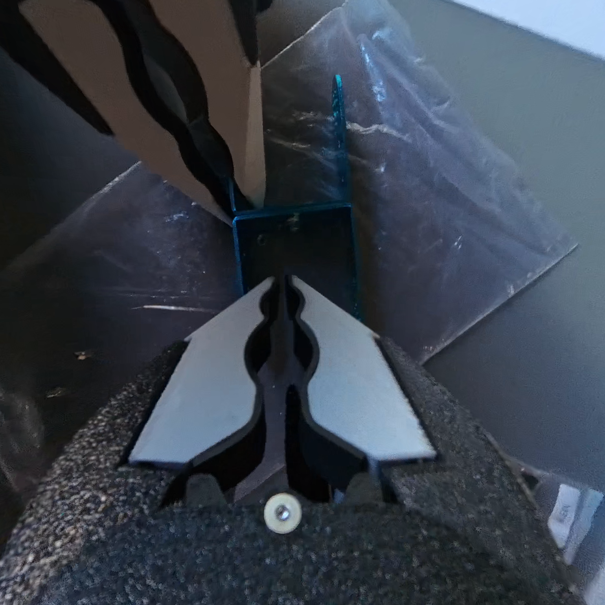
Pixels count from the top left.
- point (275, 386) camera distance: 16.7 centimetres
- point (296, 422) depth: 16.6 centimetres
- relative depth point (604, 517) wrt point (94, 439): 10.4 centimetres
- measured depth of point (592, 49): 17.9 centimetres
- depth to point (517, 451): 16.9 centimetres
